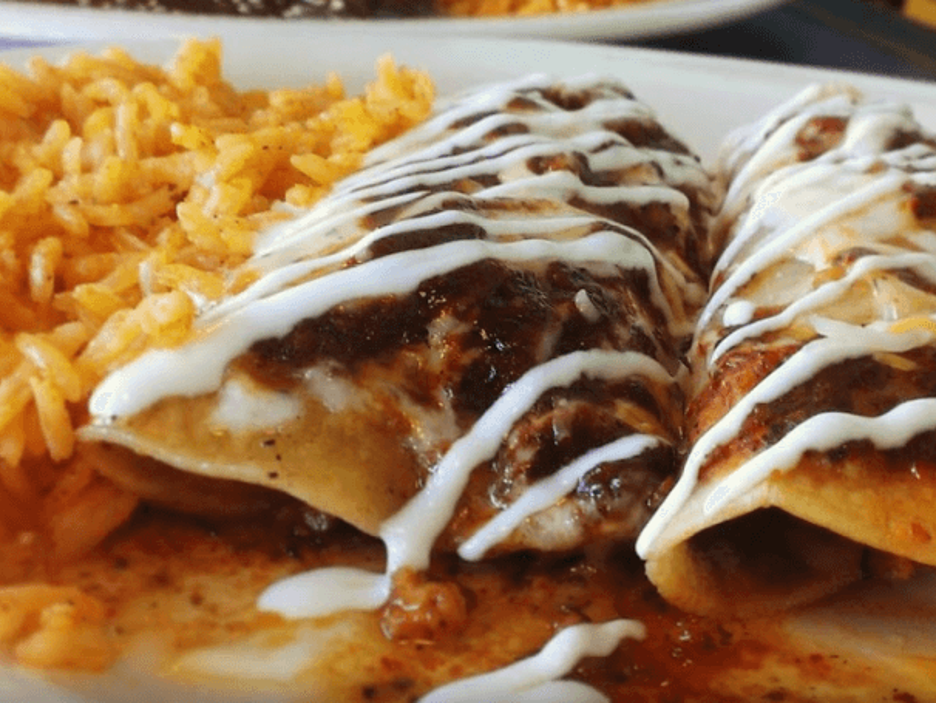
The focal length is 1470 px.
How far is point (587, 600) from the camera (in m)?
0.148
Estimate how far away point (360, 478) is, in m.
0.145
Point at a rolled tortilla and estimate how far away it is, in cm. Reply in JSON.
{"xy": [448, 332], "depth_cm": 14.8}
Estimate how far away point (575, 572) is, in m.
0.151
